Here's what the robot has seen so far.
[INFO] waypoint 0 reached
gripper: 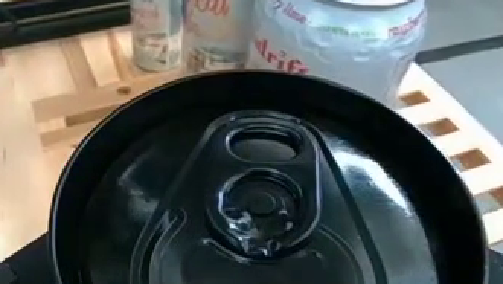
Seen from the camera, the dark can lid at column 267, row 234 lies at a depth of 0.073 meters.
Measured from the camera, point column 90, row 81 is 0.548 meters away.
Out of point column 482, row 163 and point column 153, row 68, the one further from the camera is point column 153, row 68.
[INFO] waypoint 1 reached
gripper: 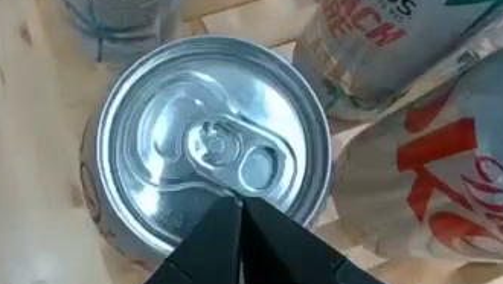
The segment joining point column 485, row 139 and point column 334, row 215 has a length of 0.112 meters.
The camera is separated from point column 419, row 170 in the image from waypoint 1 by 0.161 meters.
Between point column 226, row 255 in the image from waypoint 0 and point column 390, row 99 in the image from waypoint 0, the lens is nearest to point column 226, row 255 in the image from waypoint 0.
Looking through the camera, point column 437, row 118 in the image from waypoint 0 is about 0.321 meters away.
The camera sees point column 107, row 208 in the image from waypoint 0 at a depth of 0.082 meters.
